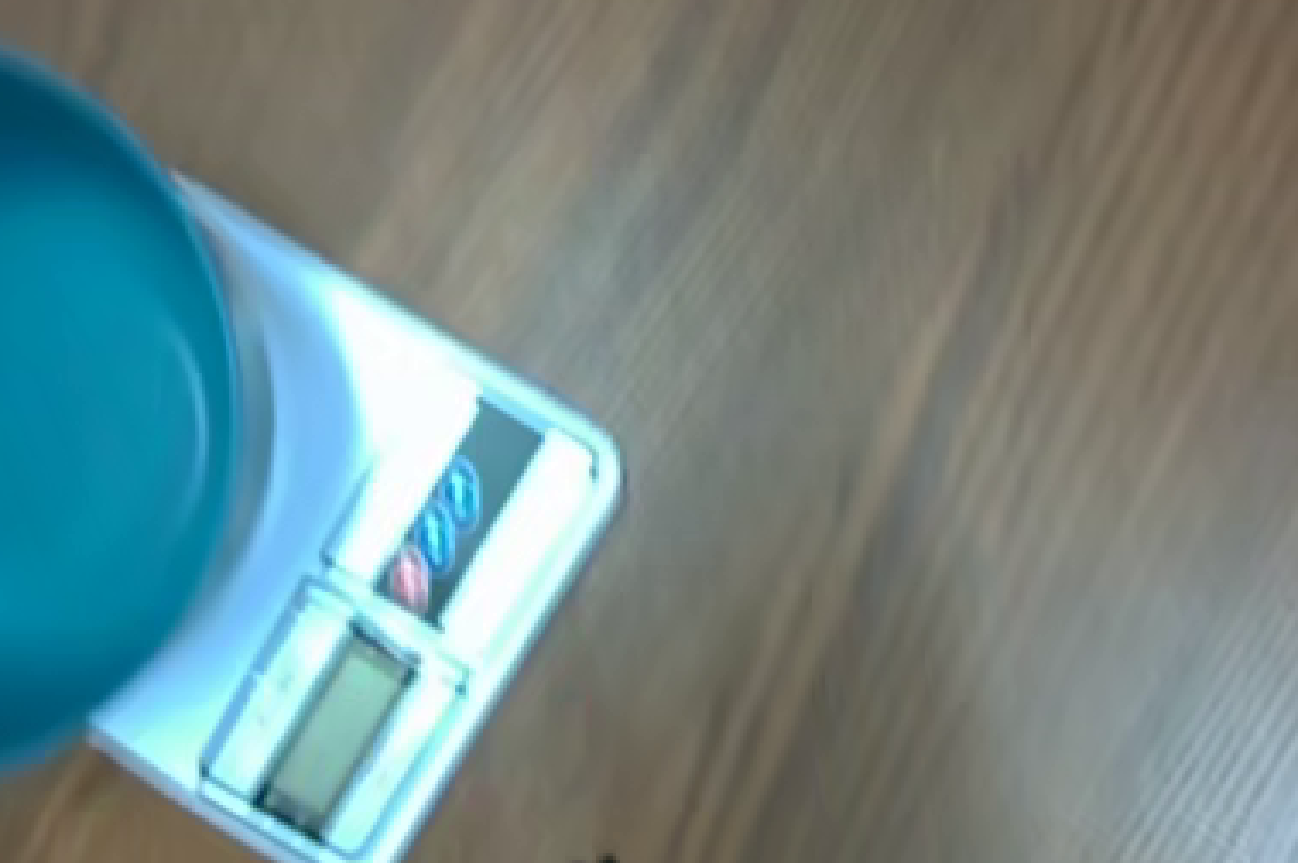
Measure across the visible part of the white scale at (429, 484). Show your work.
Physical span: about 15.4 cm
Opposite edges: (142, 772), (414, 321)
Apparent span = sqrt((414 - 142)^2 + (772 - 321)^2) = 527 px
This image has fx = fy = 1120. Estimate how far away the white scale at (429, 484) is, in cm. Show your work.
Depth = focal length * physical span / apparent span = 1120 * 15.4 / 527 = 32.7 cm
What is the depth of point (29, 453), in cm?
30.8
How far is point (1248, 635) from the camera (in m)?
0.315
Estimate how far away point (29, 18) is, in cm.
34.5
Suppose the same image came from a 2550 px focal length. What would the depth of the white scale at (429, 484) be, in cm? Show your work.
Depth = focal length * physical span / apparent span = 2550 * 15.4 / 527 = 74.5 cm
